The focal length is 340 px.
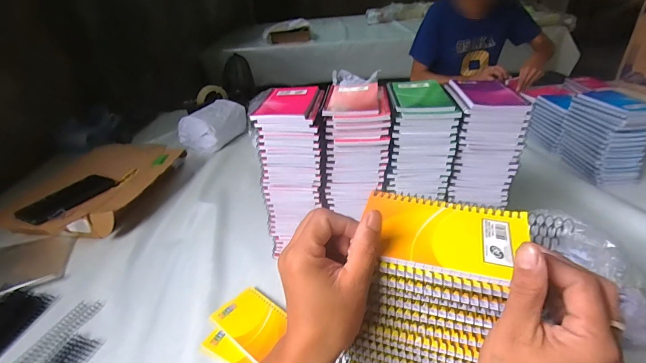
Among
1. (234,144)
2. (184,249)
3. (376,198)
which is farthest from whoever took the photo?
(234,144)

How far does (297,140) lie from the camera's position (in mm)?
498

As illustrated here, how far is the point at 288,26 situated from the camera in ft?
8.087

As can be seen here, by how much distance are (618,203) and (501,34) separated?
96.2cm

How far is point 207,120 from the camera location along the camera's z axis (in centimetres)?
99.6

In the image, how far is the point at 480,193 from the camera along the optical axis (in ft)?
1.785

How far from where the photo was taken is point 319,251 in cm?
24.9

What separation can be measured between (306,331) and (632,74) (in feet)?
5.075

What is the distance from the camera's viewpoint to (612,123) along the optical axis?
71.7cm

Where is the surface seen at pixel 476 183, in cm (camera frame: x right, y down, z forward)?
(24.1, 0.2, 53.8)

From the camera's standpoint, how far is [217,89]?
118.8 cm

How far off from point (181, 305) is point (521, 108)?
58.7 cm

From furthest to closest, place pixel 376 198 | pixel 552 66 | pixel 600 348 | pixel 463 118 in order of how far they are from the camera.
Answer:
1. pixel 552 66
2. pixel 463 118
3. pixel 376 198
4. pixel 600 348

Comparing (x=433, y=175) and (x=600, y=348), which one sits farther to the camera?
(x=433, y=175)

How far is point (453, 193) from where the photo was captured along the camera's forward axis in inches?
21.56

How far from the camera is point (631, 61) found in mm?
1203

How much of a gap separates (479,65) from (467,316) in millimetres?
1412

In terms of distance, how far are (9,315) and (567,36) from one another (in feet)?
9.805

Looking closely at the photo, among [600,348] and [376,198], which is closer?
[600,348]

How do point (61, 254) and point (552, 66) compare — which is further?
point (552, 66)

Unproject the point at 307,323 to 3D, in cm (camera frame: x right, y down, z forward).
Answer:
(-1.1, 10.1, 24.3)

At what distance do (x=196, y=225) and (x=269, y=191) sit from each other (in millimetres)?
258

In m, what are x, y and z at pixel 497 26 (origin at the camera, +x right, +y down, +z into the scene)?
(0.696, -0.619, 1.369)
